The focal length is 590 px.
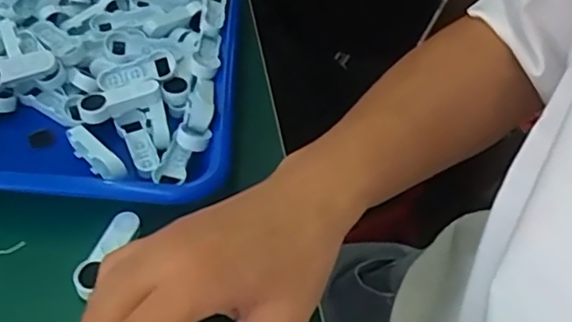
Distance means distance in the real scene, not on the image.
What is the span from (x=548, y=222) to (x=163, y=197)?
0.603 ft

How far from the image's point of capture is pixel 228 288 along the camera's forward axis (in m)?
0.23

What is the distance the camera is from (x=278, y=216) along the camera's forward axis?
0.827 ft

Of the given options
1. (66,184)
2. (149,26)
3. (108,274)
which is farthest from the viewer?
(149,26)

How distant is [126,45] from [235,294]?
21.3 centimetres

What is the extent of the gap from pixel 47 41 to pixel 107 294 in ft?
0.68

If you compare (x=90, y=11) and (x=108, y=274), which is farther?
(x=90, y=11)

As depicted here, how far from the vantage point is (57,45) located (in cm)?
37.7

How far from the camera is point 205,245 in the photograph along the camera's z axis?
9.47 inches

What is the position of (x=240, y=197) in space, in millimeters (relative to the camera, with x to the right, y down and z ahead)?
(-22, 17, 279)

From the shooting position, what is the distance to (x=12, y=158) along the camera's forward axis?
34.3cm

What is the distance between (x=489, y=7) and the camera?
350mm

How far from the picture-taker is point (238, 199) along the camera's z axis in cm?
27.7

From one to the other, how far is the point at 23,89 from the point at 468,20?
27.8cm

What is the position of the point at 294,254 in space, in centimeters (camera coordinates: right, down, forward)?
(0.3, 3.8, 24.3)

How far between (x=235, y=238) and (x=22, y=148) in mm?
181

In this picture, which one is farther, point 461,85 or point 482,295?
point 461,85

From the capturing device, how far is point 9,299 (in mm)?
336

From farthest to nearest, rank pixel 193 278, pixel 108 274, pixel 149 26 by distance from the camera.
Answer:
pixel 149 26 > pixel 108 274 > pixel 193 278

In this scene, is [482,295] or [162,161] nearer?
[482,295]

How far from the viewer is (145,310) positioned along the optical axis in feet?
0.75

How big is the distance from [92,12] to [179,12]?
2.38 inches

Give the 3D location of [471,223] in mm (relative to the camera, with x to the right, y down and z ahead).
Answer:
(127, 43, 414)
